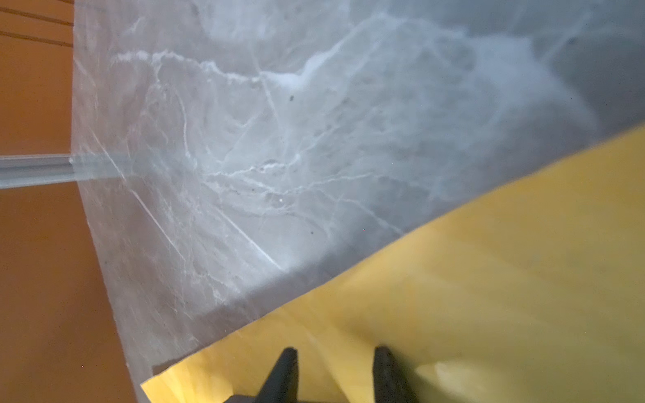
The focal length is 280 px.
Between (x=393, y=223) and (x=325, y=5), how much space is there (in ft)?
0.226

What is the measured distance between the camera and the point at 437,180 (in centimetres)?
7.3

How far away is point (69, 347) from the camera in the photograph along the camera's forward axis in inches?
21.46

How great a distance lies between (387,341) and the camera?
91 millimetres

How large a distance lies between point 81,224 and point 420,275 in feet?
2.552

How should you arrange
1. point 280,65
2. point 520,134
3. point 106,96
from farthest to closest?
point 106,96 > point 280,65 > point 520,134

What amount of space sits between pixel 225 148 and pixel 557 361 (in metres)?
0.151

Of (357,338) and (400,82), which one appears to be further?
(357,338)

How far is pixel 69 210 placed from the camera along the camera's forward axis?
626 millimetres

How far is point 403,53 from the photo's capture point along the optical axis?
0.245ft

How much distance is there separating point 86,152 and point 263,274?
0.479 metres

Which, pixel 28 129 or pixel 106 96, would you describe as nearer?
pixel 106 96

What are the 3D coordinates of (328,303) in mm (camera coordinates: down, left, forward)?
(38, -2, 109)

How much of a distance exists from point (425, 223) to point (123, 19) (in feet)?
0.922

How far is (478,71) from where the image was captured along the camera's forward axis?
63 mm

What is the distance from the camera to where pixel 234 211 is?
154 millimetres

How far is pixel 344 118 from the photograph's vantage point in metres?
0.092

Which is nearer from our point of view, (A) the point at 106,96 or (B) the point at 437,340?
(B) the point at 437,340

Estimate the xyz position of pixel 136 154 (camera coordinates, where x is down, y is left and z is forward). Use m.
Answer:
(-0.041, 0.172, 0.266)

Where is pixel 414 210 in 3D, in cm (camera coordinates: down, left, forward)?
(0.3, -2.7, 7.9)

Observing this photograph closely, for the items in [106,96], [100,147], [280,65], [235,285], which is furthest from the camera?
[100,147]

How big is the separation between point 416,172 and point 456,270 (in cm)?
2.7

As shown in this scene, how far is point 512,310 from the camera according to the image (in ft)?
0.208
